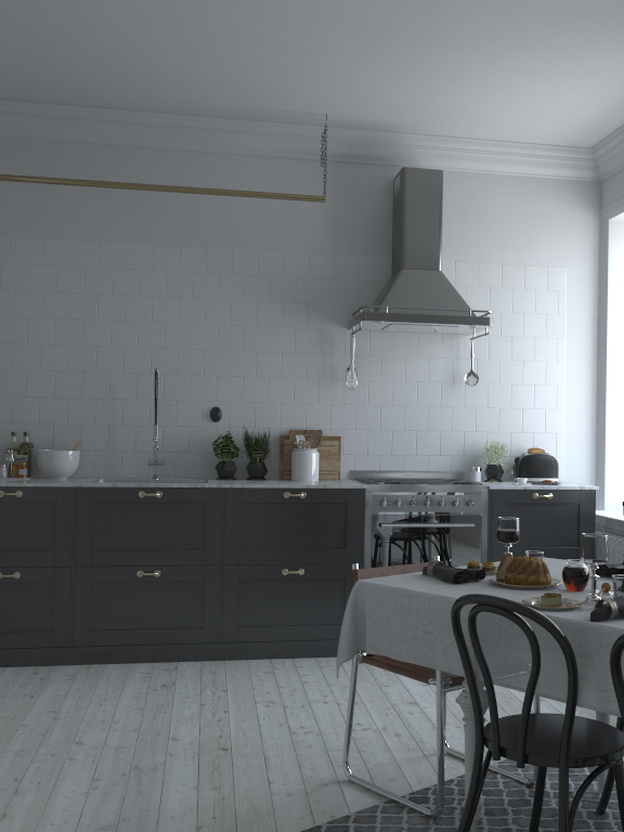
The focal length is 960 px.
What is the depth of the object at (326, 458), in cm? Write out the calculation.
Opposite edges: (280, 457), (341, 457)
True size ≈ 40.1 cm
Size in the image = 341 - 280 = 61 px
Distance from the camera = focal length × true size / size in the image = 960 × 40.1 / 61 = 631.1 cm
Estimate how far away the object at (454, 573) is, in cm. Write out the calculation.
Opposite edges: (423, 568), (483, 578)
True size ≈ 21.8 cm
Size in the image = √((483 - 423)² + (578 - 568)²) = 61 px
Distance from the camera = focal length × true size / size in the image = 960 × 21.8 / 61 = 343.1 cm
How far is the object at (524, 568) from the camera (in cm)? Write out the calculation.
Opposite edges: (497, 574), (550, 575)
True size ≈ 18.3 cm
Size in the image = √((550 - 497)² + (575 - 574)²) = 53 px
Distance from the camera = focal length × true size / size in the image = 960 × 18.3 / 53 = 331.5 cm
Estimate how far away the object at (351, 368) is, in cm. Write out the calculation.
Opposite edges: (351, 334), (354, 389)
True size ≈ 36.4 cm
Size in the image = √((354 - 351)² + (389 - 334)²) = 55 px
Distance from the camera = focal length × true size / size in the image = 960 × 36.4 / 55 = 635.3 cm
